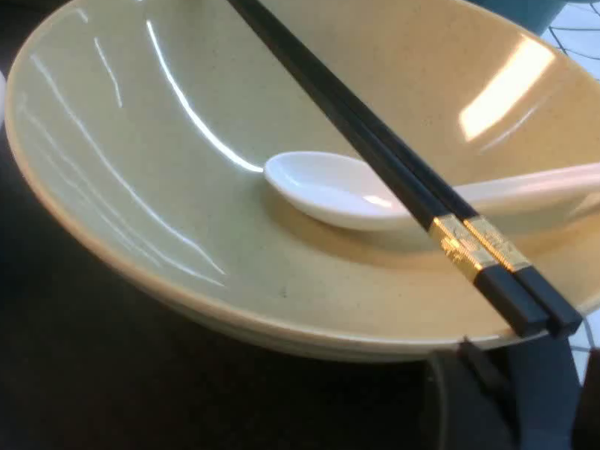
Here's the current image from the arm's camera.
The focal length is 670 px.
Relative to the spoon seen at (341, 190), pixel (340, 62) is further back by 0.042 meters.
Relative to pixel (170, 236), pixel (180, 45) is further back by 0.038 meters.
The bowl seen at (161, 150) is at a depth of 0.265 meters.
In camera coordinates, pixel (295, 163) has a depth of 0.281 meters.
The picture puts pixel (196, 44) at a depth of 0.286 meters.
The range from the camera to pixel (410, 185) is 0.158 meters.
Pixel (269, 73) has a depth from the camera of 0.301 meters.
